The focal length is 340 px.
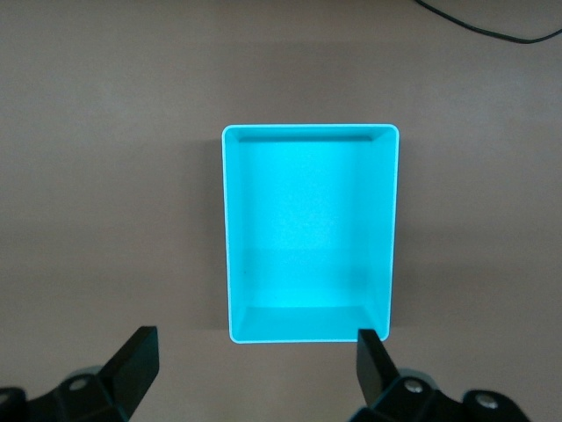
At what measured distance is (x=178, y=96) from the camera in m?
0.54

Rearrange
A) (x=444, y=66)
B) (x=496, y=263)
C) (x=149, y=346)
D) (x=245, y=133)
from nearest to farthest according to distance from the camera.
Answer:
(x=149, y=346)
(x=245, y=133)
(x=444, y=66)
(x=496, y=263)

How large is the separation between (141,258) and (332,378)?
40.9 cm

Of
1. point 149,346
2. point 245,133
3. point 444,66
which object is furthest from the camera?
point 444,66

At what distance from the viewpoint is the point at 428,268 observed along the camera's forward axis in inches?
23.34

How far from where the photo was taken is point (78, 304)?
1.979 ft

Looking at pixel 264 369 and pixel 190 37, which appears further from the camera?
pixel 264 369

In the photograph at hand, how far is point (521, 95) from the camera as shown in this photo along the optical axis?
0.55 meters

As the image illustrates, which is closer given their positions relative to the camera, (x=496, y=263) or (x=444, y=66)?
(x=444, y=66)

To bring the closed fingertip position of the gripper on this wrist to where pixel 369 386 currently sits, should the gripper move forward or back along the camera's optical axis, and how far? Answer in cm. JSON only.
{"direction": "back", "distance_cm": 3.7}

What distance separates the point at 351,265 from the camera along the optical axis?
586 millimetres

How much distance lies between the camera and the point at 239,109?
0.55 meters

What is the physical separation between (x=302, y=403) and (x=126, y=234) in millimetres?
448

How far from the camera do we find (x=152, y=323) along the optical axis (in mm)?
609

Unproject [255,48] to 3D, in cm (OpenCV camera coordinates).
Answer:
(-4.3, -25.7, 53.2)

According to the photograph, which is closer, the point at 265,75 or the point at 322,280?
the point at 265,75

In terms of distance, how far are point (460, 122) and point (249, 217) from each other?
1.246 feet

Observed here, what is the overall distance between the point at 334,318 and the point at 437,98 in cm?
39.6

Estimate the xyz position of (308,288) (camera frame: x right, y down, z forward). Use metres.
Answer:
(0.044, 0.133, 0.593)

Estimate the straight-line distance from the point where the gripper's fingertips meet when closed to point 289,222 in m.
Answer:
0.41

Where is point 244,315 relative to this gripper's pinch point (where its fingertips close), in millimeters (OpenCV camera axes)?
(-54, 113, 409)

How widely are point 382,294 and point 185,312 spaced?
341 mm

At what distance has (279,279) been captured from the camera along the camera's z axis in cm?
59.0

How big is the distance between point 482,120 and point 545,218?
0.20 metres

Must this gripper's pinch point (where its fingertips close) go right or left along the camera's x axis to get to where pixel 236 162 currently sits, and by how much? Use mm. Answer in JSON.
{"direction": "left", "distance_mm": 63}

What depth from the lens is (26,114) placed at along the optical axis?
549mm

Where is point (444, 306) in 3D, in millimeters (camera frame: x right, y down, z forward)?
(289, 168, 604)
